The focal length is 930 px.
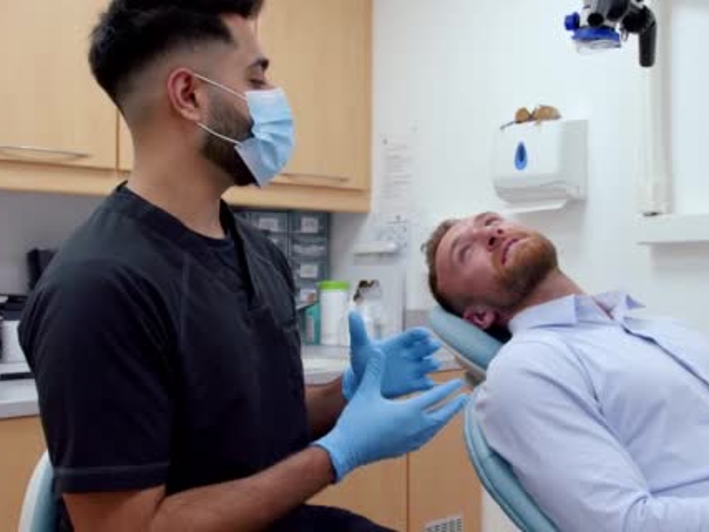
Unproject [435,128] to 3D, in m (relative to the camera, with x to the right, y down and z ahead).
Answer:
(0.25, -0.42, 2.81)

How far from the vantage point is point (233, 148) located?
52.2 inches

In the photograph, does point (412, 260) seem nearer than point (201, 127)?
No

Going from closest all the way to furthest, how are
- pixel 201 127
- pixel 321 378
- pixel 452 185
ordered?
1. pixel 201 127
2. pixel 321 378
3. pixel 452 185

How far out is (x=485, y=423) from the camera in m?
1.32

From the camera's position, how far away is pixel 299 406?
136 centimetres

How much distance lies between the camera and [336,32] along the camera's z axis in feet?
9.52

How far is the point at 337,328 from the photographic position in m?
2.91

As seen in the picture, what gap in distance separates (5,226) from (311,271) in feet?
3.18

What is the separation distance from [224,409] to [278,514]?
0.49ft

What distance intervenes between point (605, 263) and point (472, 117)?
64 cm

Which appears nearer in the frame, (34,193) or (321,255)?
(34,193)

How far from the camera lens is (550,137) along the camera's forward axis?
2.33 metres

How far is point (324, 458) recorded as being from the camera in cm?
119

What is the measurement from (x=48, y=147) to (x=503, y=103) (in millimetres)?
1215

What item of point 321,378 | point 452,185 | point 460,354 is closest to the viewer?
point 460,354

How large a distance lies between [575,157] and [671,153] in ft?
0.90

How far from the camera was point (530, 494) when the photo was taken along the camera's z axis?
1.26 m

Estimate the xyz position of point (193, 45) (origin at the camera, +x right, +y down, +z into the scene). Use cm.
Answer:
(-22, -30, 129)

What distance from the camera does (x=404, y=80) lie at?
9.55 ft

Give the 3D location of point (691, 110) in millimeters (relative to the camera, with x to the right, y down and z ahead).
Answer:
(784, -362, 2115)

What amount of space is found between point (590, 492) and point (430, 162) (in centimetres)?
175

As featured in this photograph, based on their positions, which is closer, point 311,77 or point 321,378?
point 321,378
